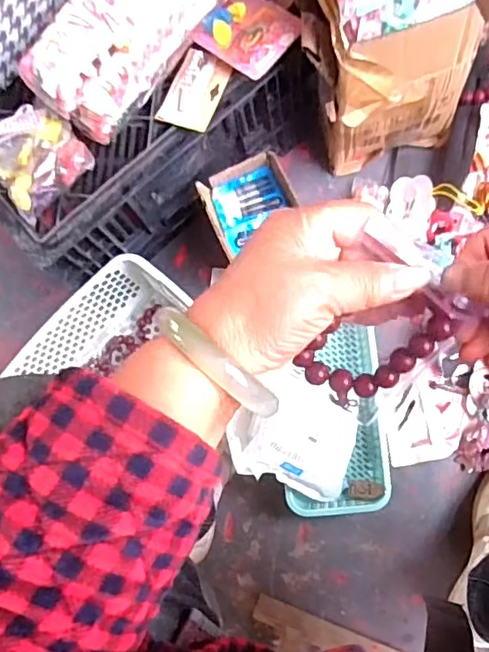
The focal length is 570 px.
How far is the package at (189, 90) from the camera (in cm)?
60.1
